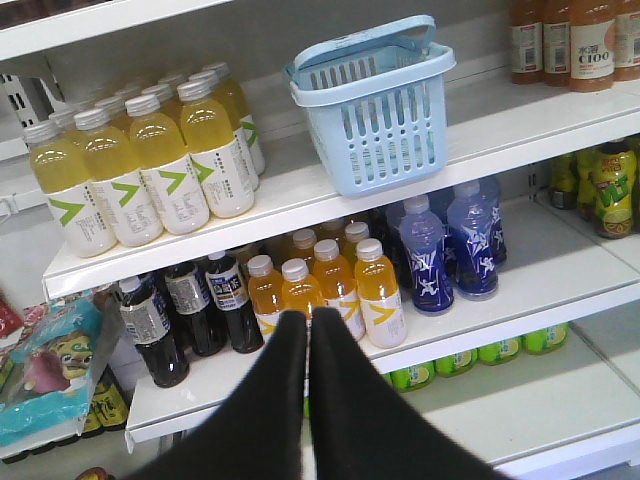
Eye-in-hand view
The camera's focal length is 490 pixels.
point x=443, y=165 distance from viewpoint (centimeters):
64.7
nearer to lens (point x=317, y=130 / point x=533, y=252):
point x=317, y=130
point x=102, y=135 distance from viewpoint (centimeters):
61.8
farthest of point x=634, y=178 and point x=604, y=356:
point x=604, y=356
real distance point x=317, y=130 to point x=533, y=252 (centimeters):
54.6
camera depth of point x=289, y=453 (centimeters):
6.4
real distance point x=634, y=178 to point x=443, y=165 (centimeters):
45.2
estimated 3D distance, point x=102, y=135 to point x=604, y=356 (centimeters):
100.7
